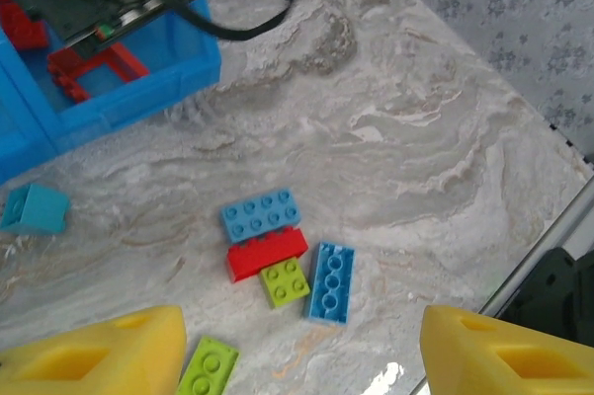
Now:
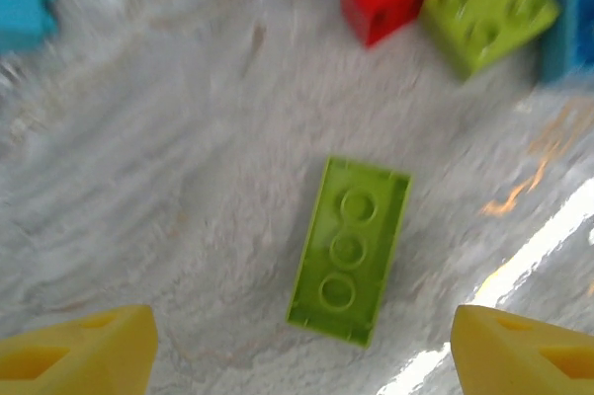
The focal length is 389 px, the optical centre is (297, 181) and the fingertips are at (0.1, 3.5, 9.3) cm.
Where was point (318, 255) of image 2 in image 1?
[187, 388]
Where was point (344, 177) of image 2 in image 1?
[209, 347]
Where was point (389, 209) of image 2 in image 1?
[227, 368]
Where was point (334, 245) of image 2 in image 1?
[196, 383]
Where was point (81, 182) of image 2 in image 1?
[46, 324]
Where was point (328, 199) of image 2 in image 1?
[198, 357]
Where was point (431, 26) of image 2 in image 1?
[262, 280]
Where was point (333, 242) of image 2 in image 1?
[195, 381]
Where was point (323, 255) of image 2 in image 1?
[189, 388]
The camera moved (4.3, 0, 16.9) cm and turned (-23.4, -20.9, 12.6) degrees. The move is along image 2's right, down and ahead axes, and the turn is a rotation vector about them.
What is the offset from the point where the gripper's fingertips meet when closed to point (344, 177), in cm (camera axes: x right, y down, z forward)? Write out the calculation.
In image 1: (209, 347)
Lens distortion: small
Corrected for the turn = (209, 347) rotated by (23.4, 20.9, -12.6) degrees = (373, 177)
Disparity in x = 373 - 344 = 29 px
Pixels from centre = 373 - 297 = 76 px
Depth = (focal length * move right - pixels from centre * move ahead) / disparity = (389 * 4.3 - 76 * 16.9) / 29 = (1672.7 - 1284.4) / 29 = 388.3 / 29 = 13.4 cm
Right of the camera = (x - centre x) * depth / focal length = (344 - 297) * 13.4 / 389 = 1.6 cm
Down from the camera = (y - centre y) * depth / focal length = (177 - 181) * 13.4 / 389 = -0.1 cm
Offset = (right, down, depth) - fingertips = (1.6, -0.1, 13.4) - (0.1, 3.5, 9.3) = (1.5, -3.6, 4.1) cm
Between the fingers? no
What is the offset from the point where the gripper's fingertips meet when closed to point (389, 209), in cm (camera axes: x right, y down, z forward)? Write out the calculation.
In image 1: (227, 368)
Lens distortion: small, but there's too little parallax to triangulate reliably
Depth by eye ≈ 13.9 cm
Right of the camera = (x - centre x) * depth / focal length = (389 - 297) * 13.9 / 389 = 3.3 cm
Down from the camera = (y - centre y) * depth / focal length = (209 - 181) * 13.9 / 389 = 1.0 cm
Offset = (right, down, depth) - fingertips = (3.3, 1.0, 13.9) - (0.1, 3.5, 9.3) = (3.2, -2.5, 4.6) cm
Between the fingers? no
